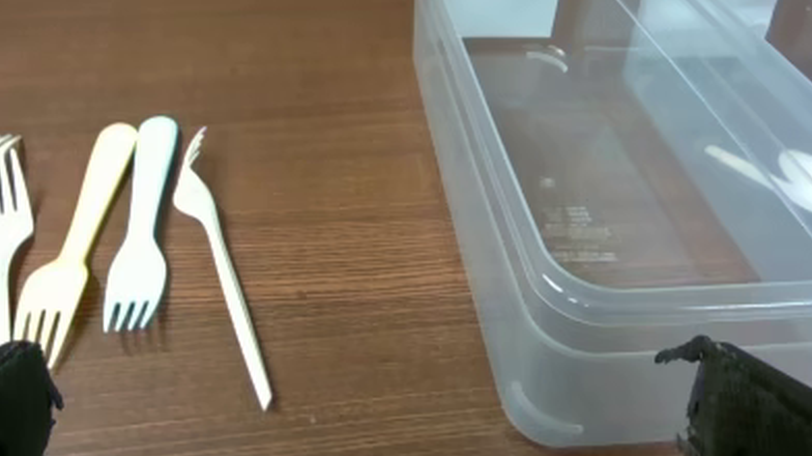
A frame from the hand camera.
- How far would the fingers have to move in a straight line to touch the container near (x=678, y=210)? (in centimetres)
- 30.9 centimetres
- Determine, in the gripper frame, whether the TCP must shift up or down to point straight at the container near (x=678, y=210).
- Down
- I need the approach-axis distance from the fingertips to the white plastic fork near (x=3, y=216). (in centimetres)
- 20.8 centimetres
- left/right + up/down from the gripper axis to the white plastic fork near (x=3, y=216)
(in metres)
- Left 0.183 metres, down 0.109 metres
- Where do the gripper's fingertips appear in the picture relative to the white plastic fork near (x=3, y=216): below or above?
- Below
